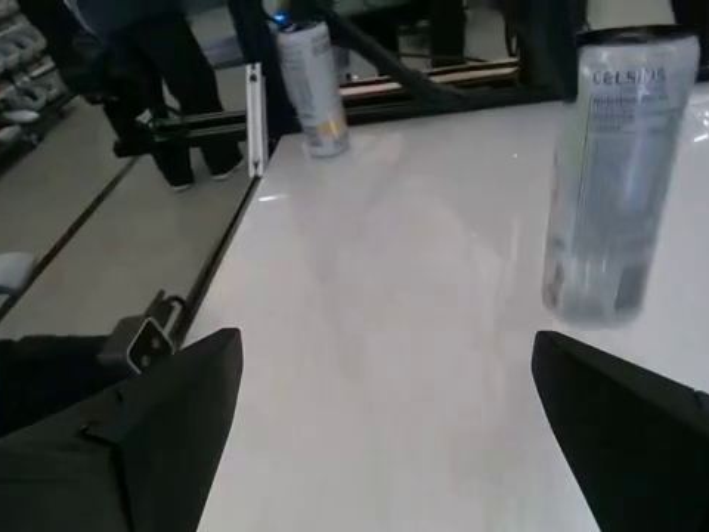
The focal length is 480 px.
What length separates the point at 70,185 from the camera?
9.831 ft

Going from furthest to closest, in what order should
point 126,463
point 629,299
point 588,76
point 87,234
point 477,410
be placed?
point 87,234
point 477,410
point 629,299
point 588,76
point 126,463

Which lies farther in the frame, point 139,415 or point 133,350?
point 133,350

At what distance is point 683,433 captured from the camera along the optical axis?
2.61 inches

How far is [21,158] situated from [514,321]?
422.5cm

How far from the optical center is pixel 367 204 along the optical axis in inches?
20.82

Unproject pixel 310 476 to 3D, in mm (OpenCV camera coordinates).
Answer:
(-27, 131, 295)

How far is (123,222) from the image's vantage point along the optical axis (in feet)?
8.143

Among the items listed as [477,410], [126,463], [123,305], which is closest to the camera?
[126,463]

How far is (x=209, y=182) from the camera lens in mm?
2655

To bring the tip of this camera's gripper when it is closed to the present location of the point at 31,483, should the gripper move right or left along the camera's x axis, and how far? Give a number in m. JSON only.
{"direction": "left", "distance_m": 0.040}

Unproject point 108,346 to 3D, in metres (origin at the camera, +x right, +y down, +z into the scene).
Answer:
(-0.184, 0.060, 0.354)

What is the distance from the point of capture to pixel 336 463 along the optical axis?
0.300 metres

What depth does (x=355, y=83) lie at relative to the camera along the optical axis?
756 mm

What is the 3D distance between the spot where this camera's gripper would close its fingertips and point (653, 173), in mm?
186

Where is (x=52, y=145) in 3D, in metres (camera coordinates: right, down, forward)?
(-2.347, -0.934, 3.656)

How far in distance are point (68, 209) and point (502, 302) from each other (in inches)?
117.13

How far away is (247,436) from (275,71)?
504 mm

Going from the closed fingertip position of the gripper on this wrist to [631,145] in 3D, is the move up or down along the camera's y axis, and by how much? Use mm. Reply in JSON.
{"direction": "up", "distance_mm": 74}

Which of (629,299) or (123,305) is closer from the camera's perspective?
(629,299)

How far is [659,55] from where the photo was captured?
19.4 cm

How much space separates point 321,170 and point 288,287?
212 millimetres

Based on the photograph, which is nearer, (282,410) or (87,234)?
(282,410)

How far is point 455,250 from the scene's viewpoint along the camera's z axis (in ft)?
1.464

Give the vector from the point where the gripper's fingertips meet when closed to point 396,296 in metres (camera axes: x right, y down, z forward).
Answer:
(0.027, 0.007, 0.305)

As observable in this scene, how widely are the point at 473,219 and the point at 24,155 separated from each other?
4167mm

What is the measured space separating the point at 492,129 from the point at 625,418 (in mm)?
580
